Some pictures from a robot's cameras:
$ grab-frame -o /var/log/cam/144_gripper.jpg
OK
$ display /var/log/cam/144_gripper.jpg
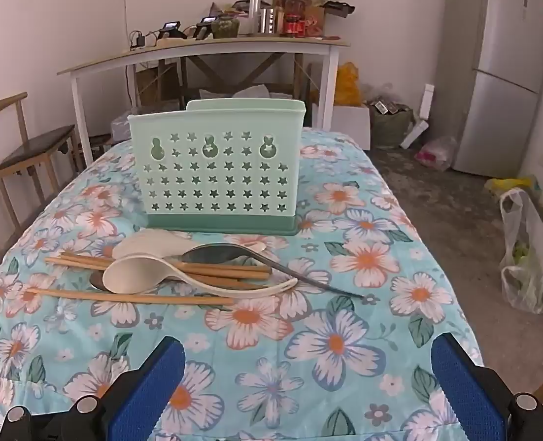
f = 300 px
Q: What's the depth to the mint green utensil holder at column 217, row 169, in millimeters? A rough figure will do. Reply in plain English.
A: Estimated at 307 mm.
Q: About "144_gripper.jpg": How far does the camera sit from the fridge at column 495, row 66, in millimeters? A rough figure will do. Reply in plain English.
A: Somewhere near 1288 mm.
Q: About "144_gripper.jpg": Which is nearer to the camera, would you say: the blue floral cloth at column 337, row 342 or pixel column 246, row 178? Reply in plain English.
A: The blue floral cloth at column 337, row 342, by the look of it.
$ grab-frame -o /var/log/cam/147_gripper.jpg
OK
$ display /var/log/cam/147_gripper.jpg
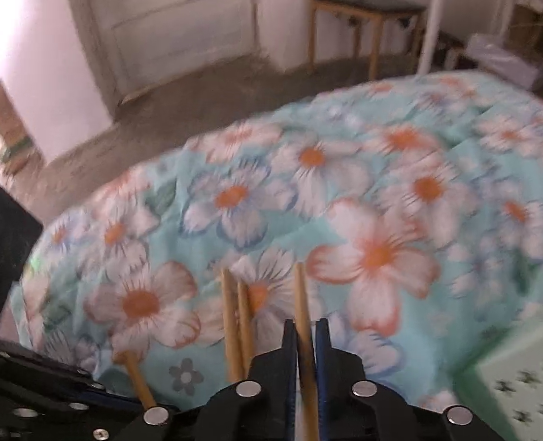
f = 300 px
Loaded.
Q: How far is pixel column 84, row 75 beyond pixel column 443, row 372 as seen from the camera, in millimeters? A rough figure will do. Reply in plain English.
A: 925 mm more distance.
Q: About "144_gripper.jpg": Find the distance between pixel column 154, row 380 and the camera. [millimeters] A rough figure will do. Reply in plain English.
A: 81 mm, roughly.
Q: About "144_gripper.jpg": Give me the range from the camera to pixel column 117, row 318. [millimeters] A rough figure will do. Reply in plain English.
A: Around 230 mm.
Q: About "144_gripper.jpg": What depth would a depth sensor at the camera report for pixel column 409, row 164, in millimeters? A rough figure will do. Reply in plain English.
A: The depth is 1791 mm.
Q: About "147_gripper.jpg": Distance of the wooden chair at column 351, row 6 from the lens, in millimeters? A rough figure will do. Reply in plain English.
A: 904 mm, roughly.
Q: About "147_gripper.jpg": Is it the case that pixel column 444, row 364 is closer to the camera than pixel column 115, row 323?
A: yes
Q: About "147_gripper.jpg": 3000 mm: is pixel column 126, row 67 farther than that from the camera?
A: no
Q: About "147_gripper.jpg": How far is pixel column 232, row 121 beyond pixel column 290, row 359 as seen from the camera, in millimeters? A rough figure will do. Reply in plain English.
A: 1024 mm behind.
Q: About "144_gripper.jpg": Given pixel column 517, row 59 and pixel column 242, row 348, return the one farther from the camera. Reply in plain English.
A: I think pixel column 517, row 59.
